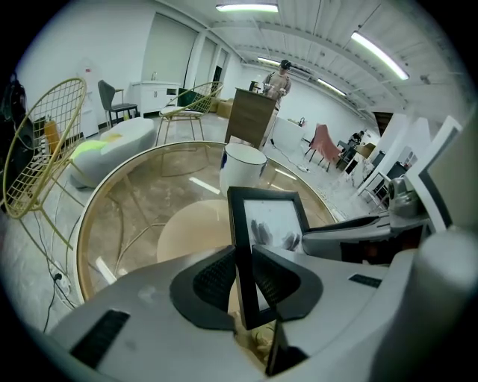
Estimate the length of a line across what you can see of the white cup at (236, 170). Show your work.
Actual size ~ 6.3 cm
Edges: (221, 168), (260, 174)
Apparent size = sqrt((260 - 221)**2 + (174 - 168)**2) = 39 px
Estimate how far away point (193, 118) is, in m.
0.679
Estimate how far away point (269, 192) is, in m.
0.141
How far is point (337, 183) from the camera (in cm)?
195.9
